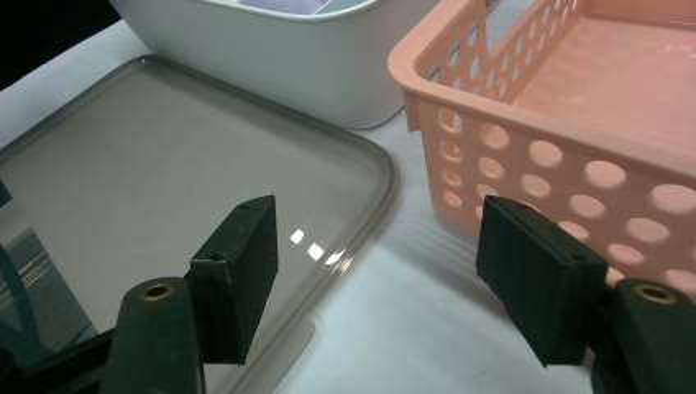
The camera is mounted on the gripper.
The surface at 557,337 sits 70 mm from the camera.
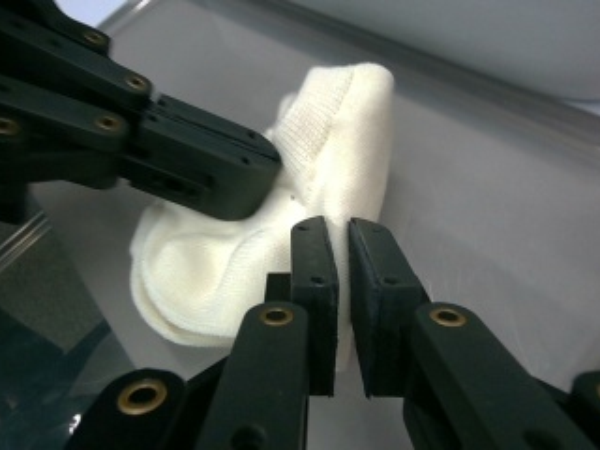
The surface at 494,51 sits 146 mm from the camera.
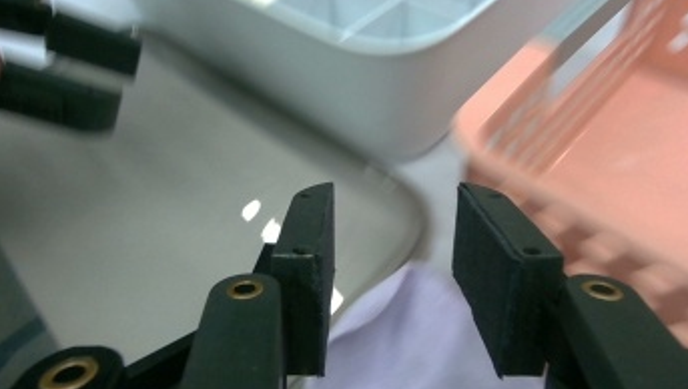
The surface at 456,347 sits 176 mm from the camera.
